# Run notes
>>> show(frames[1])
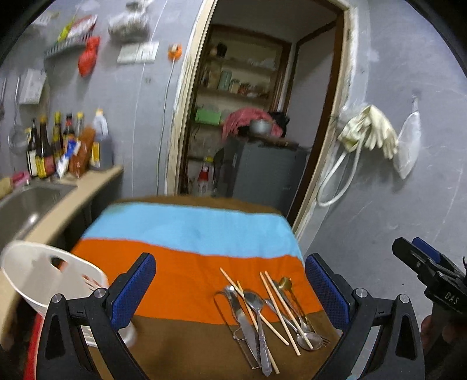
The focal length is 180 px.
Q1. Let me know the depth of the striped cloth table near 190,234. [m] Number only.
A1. 0.394

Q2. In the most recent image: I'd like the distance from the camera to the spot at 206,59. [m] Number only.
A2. 1.455

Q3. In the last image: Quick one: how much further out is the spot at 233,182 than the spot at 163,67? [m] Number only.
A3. 0.721

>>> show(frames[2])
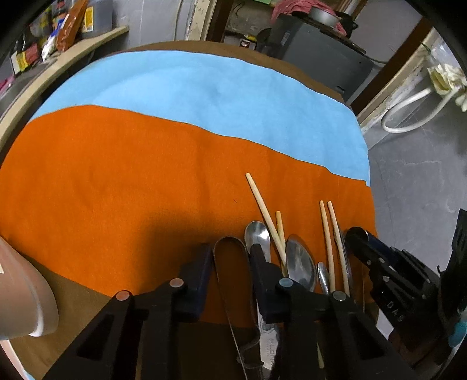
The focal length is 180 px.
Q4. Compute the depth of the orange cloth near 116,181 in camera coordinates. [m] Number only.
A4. 0.115

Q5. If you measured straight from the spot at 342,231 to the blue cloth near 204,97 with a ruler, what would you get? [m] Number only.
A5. 0.201

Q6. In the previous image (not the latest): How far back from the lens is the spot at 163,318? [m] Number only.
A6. 0.218

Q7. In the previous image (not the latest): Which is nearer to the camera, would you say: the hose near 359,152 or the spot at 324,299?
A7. spot at 324,299

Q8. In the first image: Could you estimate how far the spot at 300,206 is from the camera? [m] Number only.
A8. 0.980

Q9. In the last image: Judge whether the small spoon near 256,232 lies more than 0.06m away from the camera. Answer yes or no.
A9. yes

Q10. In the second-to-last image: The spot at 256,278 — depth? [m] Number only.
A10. 0.335

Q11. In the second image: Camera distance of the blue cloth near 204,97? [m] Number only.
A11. 0.165

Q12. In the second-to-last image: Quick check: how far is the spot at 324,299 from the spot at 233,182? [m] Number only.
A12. 1.176

